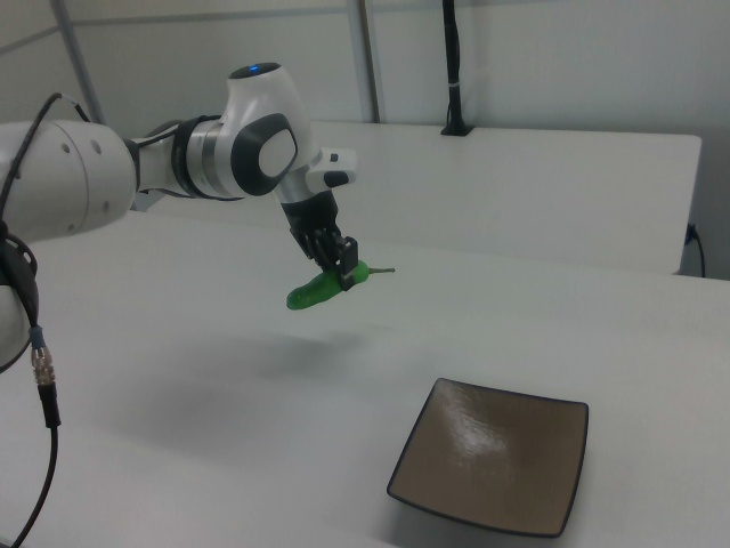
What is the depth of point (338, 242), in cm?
99.0
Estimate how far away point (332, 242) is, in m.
0.995
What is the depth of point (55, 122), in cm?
63.4
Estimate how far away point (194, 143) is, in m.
0.842
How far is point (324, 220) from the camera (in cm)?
97.7
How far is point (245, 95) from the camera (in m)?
0.845
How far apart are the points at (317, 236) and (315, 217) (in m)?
0.047
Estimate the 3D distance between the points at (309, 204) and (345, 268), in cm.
11.3
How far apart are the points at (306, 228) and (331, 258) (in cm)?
6.7
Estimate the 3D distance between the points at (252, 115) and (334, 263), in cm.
27.2
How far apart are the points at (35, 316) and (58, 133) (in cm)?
17.2
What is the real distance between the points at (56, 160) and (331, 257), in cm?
47.8
